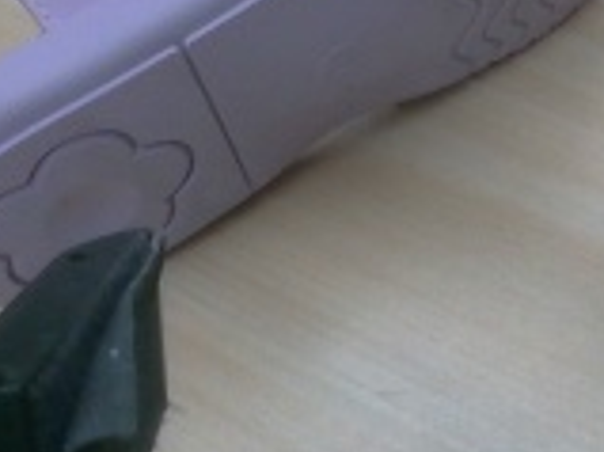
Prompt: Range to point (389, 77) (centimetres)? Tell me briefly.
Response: Roughly 16.2 cm.

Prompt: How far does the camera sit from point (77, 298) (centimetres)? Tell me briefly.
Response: Roughly 8.0 cm.

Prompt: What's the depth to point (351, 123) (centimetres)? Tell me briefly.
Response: Around 18.3 cm.

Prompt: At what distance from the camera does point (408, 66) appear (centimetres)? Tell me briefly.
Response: The camera is 16.3 cm from point (408, 66).

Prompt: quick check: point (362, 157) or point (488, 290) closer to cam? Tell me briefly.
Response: Point (488, 290), it seems.

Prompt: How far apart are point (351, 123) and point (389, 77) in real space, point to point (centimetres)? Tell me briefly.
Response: Looks like 2.3 cm.

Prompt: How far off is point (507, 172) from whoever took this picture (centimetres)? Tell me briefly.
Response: Maybe 16.9 cm.

